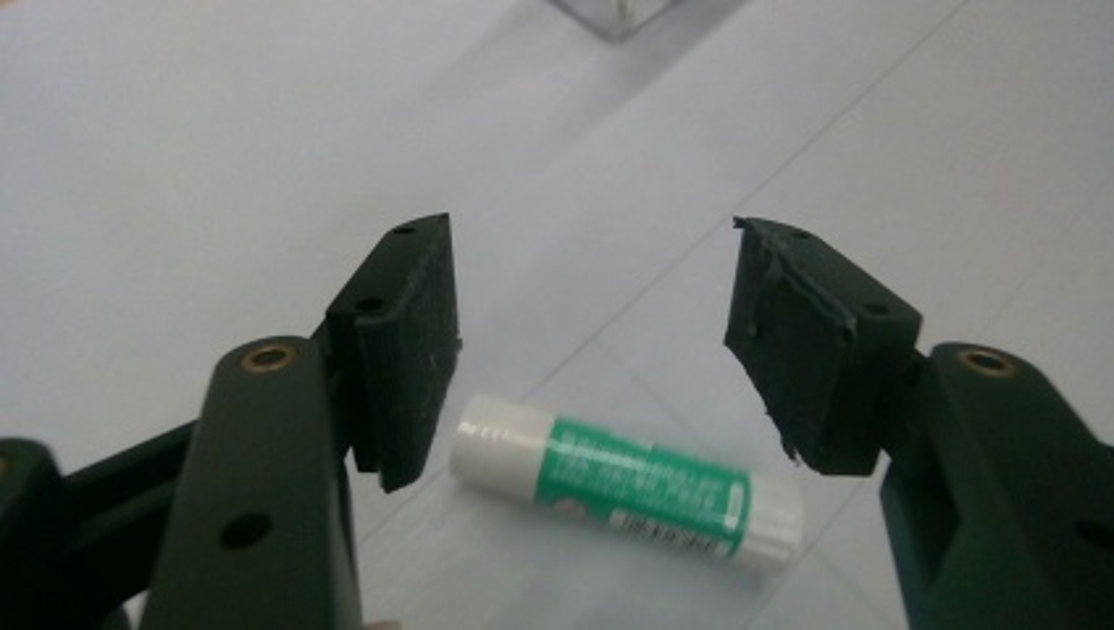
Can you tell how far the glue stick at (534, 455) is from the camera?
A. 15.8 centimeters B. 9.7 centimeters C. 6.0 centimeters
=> A. 15.8 centimeters
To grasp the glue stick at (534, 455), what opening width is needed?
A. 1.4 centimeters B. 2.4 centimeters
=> B. 2.4 centimeters
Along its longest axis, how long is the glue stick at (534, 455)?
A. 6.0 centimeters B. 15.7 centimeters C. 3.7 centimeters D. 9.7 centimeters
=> D. 9.7 centimeters
